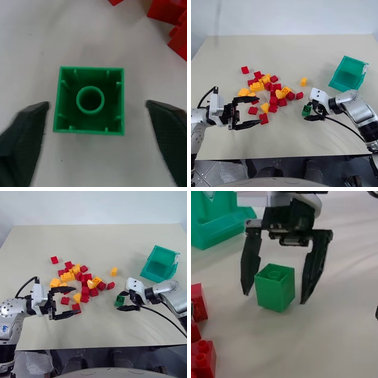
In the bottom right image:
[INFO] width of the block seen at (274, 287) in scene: 44 millimeters
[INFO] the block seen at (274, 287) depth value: 285 millimeters
